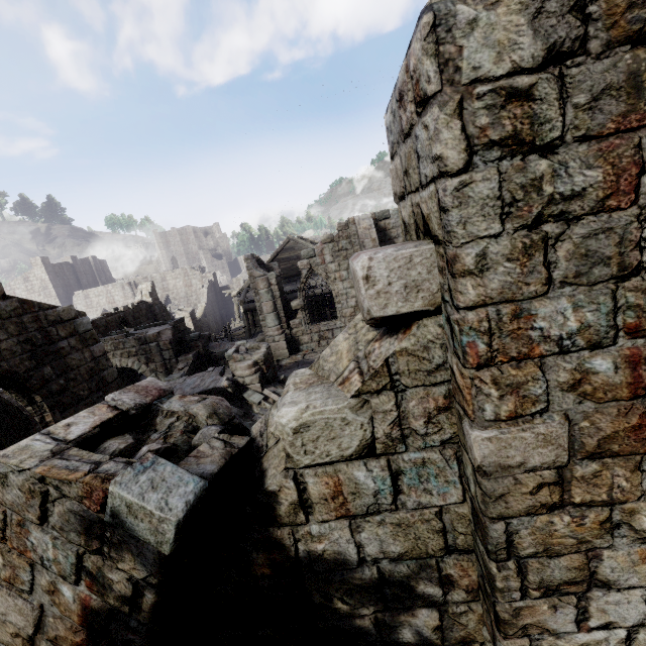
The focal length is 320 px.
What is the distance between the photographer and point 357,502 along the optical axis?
236 cm

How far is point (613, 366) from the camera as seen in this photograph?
1683 mm

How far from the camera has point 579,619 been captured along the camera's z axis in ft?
6.92

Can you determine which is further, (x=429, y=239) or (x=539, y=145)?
(x=429, y=239)

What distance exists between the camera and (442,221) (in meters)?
1.63

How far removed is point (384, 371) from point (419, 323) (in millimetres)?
387

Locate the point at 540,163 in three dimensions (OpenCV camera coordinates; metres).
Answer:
(0.98, -0.72, 1.46)

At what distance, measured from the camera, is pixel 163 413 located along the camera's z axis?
9.73ft

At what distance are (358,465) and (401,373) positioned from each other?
75 centimetres

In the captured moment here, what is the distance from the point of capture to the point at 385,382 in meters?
2.12

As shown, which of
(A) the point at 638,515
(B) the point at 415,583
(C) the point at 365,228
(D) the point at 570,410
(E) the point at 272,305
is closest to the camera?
(D) the point at 570,410

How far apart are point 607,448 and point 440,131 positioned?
1917 millimetres

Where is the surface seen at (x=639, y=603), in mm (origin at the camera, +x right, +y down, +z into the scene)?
(2015, 1783, 2057)

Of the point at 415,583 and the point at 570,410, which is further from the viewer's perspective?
the point at 415,583

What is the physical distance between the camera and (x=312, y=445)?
7.32 feet

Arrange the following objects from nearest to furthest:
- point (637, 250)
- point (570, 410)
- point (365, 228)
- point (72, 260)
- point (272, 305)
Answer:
point (637, 250) → point (570, 410) → point (365, 228) → point (272, 305) → point (72, 260)

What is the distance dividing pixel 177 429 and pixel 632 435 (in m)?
3.12

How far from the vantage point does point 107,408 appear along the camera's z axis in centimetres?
271

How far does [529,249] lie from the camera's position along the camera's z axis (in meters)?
1.56

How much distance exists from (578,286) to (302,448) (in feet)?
6.13

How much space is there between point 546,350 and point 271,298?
14.9m

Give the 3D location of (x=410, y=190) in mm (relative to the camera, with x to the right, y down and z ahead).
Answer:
(588, -894, 2176)

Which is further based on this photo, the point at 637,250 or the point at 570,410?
the point at 570,410
